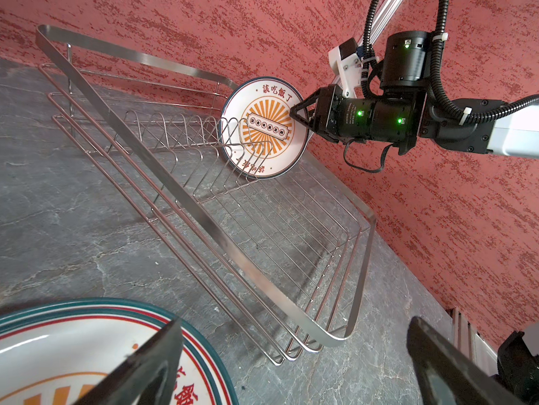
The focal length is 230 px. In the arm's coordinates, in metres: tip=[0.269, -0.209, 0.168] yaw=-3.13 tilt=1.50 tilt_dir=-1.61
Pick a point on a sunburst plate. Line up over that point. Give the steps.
Sunburst plate: at (43, 350)
Where the gripper would land: below the picture
Offset right in the picture ~ -0.101 m
Offset up in the picture ~ 0.025 m
Picture right, in the arm's axes = (cos(yaw), sin(yaw)) = (cos(-3.13), sin(-3.13)) = (-1.000, -0.012)
Picture up, in the arm's axes = (-sin(yaw), cos(yaw)) = (0.012, -1.000)
Move = offset right * picture right + offset up * picture up = -0.101 * (-1.000, -0.012) + 0.025 * (0.012, -1.000) = (0.101, -0.024) m
Target = tip + move = (0.269, -0.209) + (0.101, -0.024) = (0.370, -0.233) m
Length of the move = sqrt(0.101**2 + (-0.024)**2) = 0.104 m
Lined up before the move (within 0.02 m)? 0.104 >= 0.02, so no
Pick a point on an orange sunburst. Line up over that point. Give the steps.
Orange sunburst: at (264, 126)
Where the gripper would land: below the picture
Offset right in the picture ~ -0.031 m
Offset up in the picture ~ 0.397 m
Picture right, in the arm's axes = (cos(yaw), sin(yaw)) = (cos(-3.13), sin(-3.13)) = (-1.000, -0.012)
Picture up, in the arm's axes = (-sin(yaw), cos(yaw)) = (0.012, -1.000)
Move = offset right * picture right + offset up * picture up = -0.031 * (-1.000, -0.012) + 0.397 * (0.012, -1.000) = (0.036, -0.397) m
Target = tip + move = (0.269, -0.209) + (0.036, -0.397) = (0.305, -0.606) m
Length of the move = sqrt(0.036**2 + (-0.397)**2) = 0.399 m
Lined up before the move (within 0.02 m)? 0.399 >= 0.02, so no
